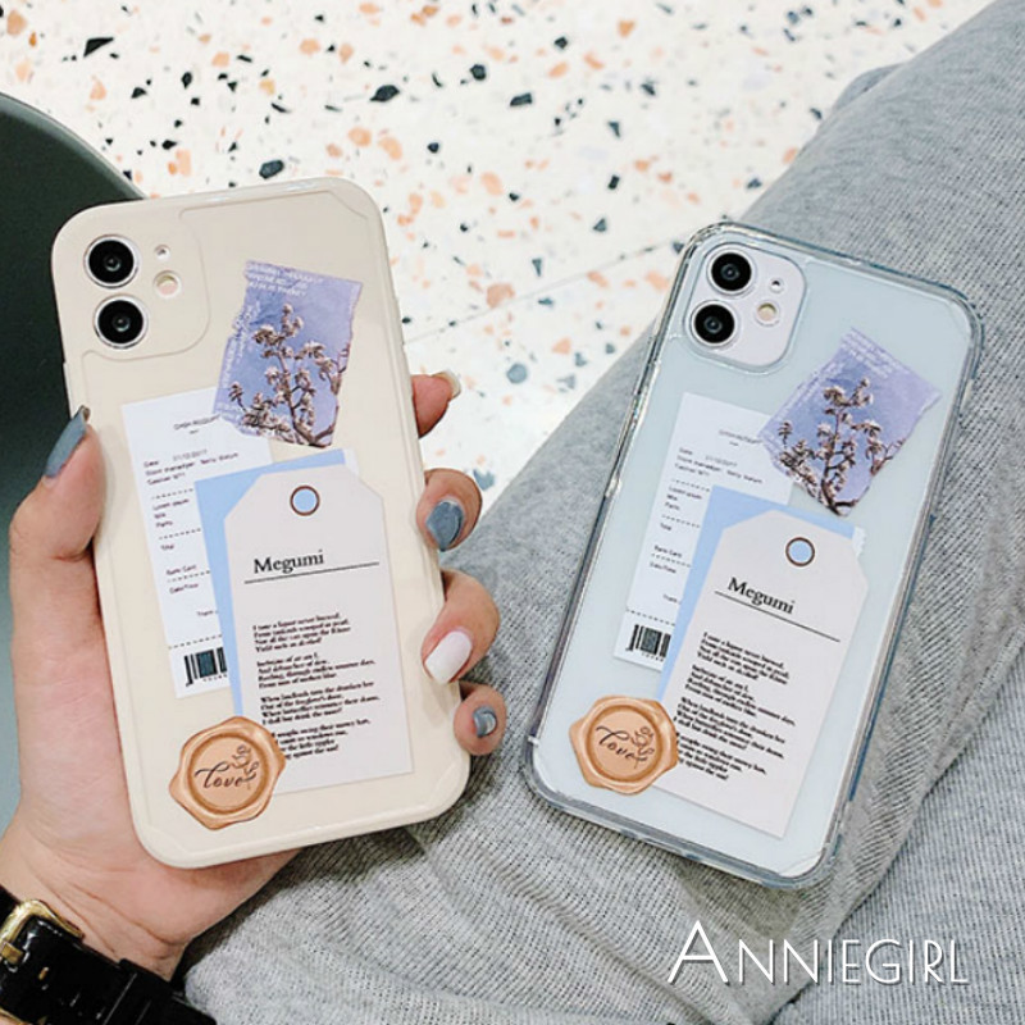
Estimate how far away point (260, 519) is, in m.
0.237
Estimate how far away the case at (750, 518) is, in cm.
25.6
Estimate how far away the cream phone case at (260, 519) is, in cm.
24.3
